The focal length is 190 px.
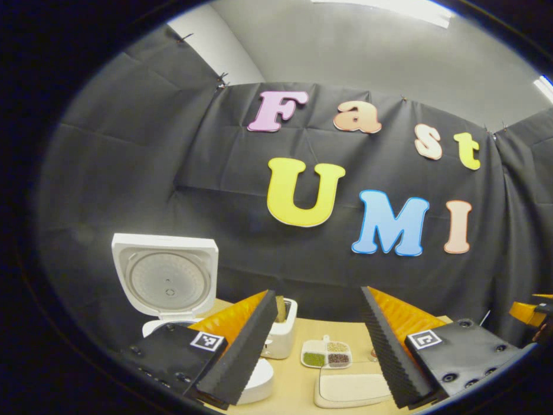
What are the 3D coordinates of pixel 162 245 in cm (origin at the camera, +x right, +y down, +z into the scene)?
(-24.5, 8.5, 33.7)

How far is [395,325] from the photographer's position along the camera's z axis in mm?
70

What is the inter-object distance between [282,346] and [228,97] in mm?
1458

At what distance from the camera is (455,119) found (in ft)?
2.06

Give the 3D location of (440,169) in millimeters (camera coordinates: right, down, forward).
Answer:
(821, -237, 668)

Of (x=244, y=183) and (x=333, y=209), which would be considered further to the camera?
(x=244, y=183)

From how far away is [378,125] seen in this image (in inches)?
30.82

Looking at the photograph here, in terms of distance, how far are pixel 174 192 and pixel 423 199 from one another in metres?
1.28

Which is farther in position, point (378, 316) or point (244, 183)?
point (244, 183)

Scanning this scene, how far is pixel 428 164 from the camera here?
691 mm

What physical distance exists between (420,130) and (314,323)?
4.089 ft

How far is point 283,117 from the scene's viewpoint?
0.91 m

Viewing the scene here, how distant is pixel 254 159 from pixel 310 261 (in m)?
0.62

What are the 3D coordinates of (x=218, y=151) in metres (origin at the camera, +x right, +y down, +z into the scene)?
(-0.329, -0.343, 0.960)

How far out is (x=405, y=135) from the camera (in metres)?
0.74

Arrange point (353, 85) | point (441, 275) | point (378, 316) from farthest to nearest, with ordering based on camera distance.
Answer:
point (353, 85) > point (441, 275) > point (378, 316)

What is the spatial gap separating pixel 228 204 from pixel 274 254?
0.35m

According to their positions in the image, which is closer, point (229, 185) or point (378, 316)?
point (378, 316)

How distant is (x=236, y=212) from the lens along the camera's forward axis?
902mm

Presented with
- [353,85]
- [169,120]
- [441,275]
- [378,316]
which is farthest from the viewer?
[353,85]

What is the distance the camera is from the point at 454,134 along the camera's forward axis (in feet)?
2.10

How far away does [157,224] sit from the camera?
33.10 inches

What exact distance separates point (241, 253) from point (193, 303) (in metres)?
0.46
